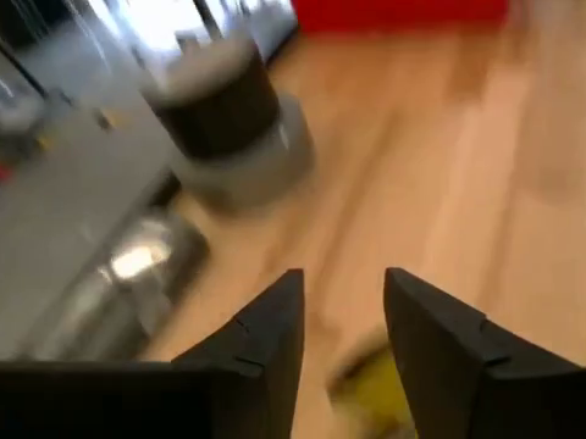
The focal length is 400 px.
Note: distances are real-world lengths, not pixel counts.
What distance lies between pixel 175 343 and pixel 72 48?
4.523 m

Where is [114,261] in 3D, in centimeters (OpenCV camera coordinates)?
(-15.6, 3.7, 34.8)

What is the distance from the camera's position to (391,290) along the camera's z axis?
95 mm

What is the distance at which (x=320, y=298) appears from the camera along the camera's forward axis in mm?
297

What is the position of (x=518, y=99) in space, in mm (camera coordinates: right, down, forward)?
(216, -115, 372)

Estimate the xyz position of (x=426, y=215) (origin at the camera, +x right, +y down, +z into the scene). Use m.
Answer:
(0.108, -0.003, 0.315)

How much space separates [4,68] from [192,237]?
382.3 cm

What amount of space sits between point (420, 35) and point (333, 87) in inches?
5.30

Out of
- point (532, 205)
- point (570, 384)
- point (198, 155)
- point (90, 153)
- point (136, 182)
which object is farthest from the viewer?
point (90, 153)

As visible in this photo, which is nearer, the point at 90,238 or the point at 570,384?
the point at 570,384

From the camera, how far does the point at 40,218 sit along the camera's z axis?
2106mm

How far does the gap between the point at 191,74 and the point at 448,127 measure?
0.804 ft

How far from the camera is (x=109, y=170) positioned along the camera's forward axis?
7.301 ft

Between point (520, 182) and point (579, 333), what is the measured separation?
12.8 cm

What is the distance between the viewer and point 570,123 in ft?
1.089

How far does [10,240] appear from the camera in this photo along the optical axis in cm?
205.0

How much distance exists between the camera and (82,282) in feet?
1.210

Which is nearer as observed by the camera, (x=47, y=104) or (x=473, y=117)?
(x=473, y=117)

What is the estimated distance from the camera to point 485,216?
29.8cm

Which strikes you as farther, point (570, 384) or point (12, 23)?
point (12, 23)

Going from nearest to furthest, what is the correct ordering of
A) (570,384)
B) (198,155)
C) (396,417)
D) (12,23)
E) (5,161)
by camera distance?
(570,384) → (396,417) → (198,155) → (5,161) → (12,23)

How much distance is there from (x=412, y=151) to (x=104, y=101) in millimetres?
3071

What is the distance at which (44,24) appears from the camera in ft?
11.818
